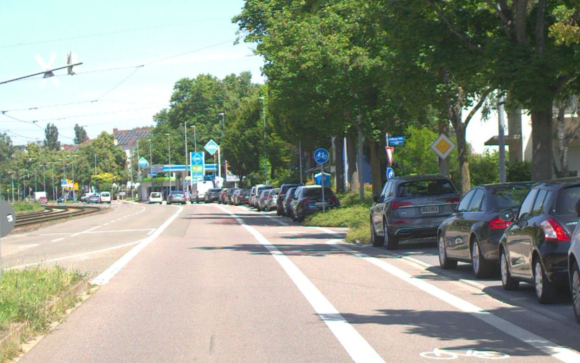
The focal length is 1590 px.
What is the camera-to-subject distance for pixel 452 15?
118 ft

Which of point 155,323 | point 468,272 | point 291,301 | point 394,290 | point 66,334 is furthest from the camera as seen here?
point 468,272

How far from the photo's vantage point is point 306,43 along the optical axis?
63.0m

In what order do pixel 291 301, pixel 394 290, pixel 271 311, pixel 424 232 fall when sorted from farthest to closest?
1. pixel 424 232
2. pixel 394 290
3. pixel 291 301
4. pixel 271 311

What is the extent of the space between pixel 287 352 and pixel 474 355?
5.45ft

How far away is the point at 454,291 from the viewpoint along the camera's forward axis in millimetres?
21874

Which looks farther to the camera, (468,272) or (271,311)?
(468,272)

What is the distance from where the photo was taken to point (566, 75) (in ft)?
107

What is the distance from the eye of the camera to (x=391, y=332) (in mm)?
16108

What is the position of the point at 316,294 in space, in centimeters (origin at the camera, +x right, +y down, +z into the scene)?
(35, 152, 2141)

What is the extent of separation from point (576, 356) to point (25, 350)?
4.80 meters

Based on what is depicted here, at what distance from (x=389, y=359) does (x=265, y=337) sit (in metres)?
2.17

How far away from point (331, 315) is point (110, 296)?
4.06 m

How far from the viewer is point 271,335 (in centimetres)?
1566

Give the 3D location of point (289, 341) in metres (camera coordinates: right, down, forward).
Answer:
(-0.01, 1.52, 15.17)

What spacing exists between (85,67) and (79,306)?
3776 cm

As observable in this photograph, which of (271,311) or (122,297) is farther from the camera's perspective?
(122,297)

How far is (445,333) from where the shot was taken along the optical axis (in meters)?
16.0

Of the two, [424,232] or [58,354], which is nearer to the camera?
[58,354]

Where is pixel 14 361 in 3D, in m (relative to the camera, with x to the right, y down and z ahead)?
(-2.27, 1.47, 12.96)

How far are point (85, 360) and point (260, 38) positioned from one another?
199 ft

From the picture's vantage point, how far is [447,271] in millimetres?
26781

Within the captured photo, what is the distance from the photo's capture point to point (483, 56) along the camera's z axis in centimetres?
3549
